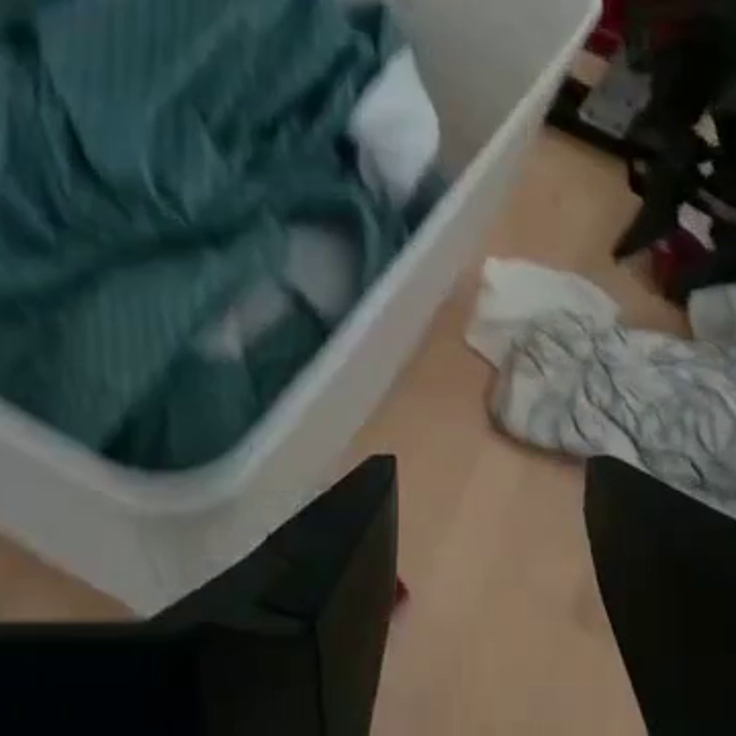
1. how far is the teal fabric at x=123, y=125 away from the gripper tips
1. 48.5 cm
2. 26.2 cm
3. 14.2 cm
2
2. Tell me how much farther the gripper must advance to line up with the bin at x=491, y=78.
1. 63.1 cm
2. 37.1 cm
2
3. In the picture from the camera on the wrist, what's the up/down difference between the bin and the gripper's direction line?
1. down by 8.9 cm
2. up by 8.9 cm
2
